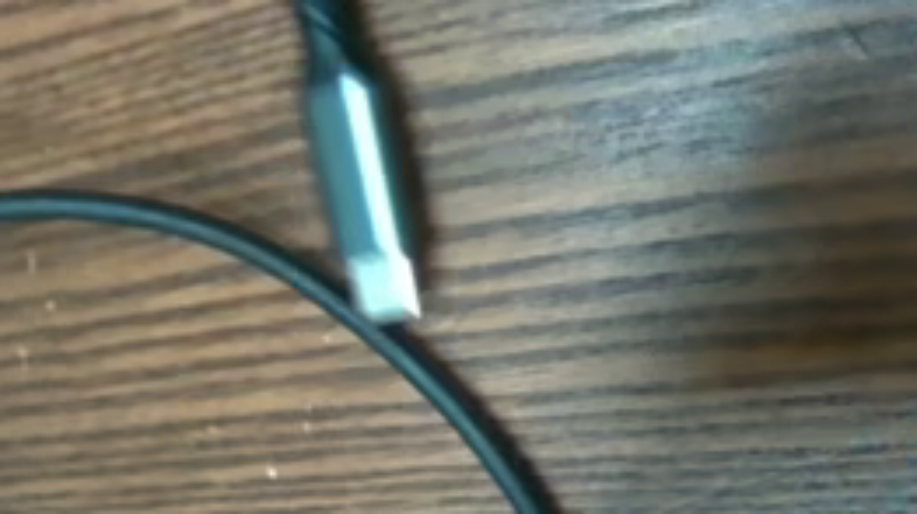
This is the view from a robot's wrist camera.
(1) I'm about to grab the silver-tipped plug located at 348,110. How wide is it? I need it in m. Tell me briefly.
Solution: Roughly 0.010 m.
(2) wondering how long the silver-tipped plug located at 348,110 is
I need it in m. Tell me briefly.
Solution: Looks like 0.032 m.
